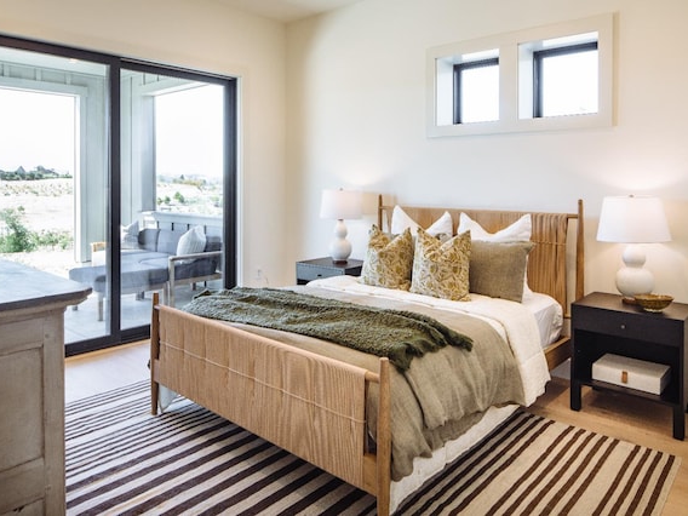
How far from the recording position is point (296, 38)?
535 centimetres

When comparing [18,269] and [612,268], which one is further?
[612,268]

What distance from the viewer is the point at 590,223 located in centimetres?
353

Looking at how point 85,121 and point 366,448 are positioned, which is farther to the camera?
point 85,121

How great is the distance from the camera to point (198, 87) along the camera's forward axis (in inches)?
195

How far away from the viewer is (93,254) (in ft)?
14.2

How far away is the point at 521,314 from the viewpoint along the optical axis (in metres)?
3.08

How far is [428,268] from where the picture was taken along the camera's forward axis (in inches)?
131

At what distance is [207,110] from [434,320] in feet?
11.2

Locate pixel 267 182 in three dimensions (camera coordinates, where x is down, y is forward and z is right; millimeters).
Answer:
(-755, 5403, -766)

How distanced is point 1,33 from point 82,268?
1728 millimetres

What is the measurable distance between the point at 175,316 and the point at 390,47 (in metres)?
2.94

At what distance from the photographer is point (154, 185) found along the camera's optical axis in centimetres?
468

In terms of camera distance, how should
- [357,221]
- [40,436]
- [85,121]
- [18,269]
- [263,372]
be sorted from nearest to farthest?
[40,436] → [18,269] → [263,372] → [85,121] → [357,221]

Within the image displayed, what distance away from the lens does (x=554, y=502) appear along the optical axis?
2237 mm

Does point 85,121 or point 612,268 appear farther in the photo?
point 85,121

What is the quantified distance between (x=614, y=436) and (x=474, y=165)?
2.10 meters

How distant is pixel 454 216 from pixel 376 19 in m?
1.90

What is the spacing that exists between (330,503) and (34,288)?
1.39 m

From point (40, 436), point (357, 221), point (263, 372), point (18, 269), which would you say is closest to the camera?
point (40, 436)

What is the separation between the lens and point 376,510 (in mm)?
2166

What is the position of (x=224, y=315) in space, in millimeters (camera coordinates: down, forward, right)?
(302, 2843, -625)

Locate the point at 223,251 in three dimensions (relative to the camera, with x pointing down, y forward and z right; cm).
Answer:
(-6, 527, -117)
